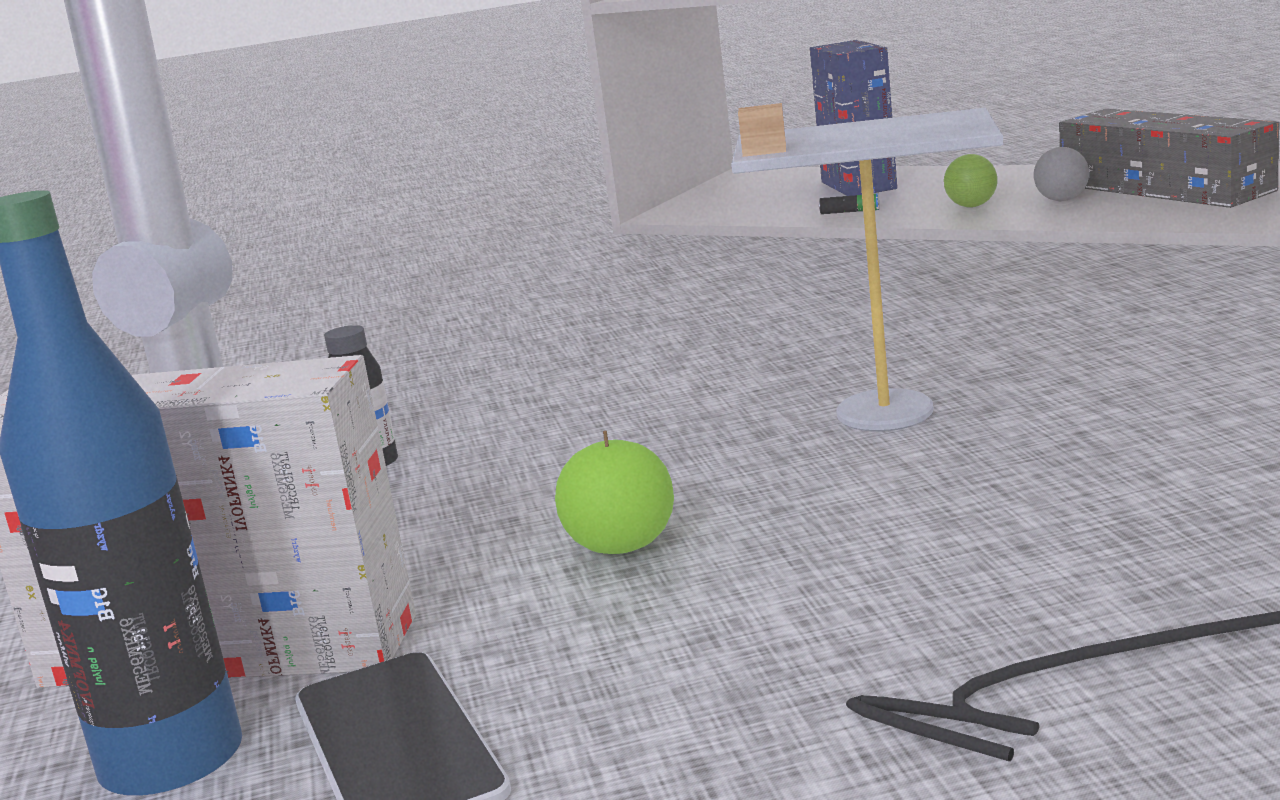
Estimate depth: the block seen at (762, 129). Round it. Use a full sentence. In camera coordinates, the block seen at (762, 129) has a depth of 1.01 meters.
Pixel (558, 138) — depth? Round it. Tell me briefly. The distance from the camera to pixel (558, 138) is 2.43 meters.
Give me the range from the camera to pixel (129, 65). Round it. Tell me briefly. Pixel (129, 65) lies at roughly 1.02 meters from the camera.
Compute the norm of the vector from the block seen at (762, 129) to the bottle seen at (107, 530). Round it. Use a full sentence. The straight-line distance between the block seen at (762, 129) and the bottle seen at (107, 530) is 0.52 meters.
